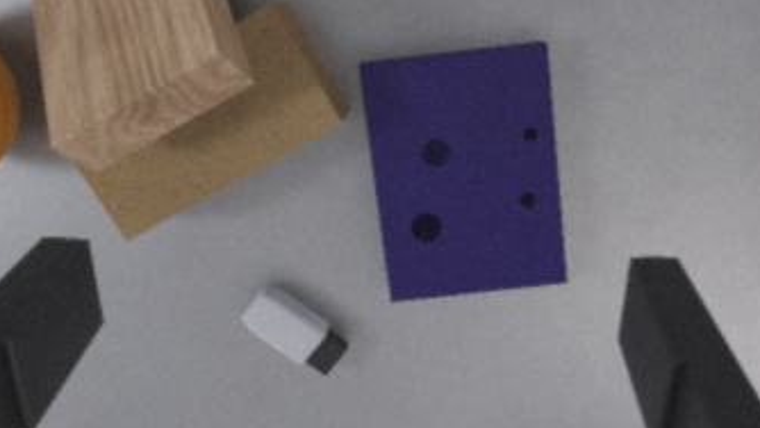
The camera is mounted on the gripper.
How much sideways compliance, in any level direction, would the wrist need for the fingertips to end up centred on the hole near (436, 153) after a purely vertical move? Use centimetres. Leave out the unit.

2.1

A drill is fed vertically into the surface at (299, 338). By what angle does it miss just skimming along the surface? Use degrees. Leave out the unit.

89

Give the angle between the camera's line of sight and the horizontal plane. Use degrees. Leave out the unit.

72

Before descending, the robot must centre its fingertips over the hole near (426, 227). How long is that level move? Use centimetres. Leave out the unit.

4.7

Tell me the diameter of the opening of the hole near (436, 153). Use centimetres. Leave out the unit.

1.1

